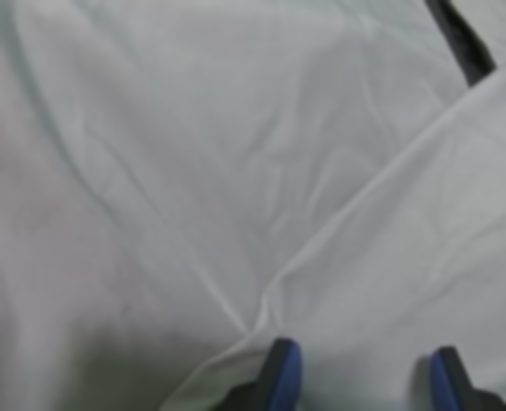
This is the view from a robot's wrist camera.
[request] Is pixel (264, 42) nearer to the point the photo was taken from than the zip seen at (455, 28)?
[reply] yes
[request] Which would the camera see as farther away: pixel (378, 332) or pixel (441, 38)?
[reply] pixel (441, 38)
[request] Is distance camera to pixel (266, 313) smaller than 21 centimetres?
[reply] yes
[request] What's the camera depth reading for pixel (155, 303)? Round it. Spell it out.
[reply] eleven centimetres
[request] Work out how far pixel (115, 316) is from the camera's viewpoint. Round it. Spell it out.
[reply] ten centimetres
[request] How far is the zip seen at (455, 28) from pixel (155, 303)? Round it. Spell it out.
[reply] twenty-four centimetres
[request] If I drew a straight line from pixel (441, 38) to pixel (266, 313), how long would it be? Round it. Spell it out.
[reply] eighteen centimetres
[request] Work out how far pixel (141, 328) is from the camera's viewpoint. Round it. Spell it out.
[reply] eleven centimetres
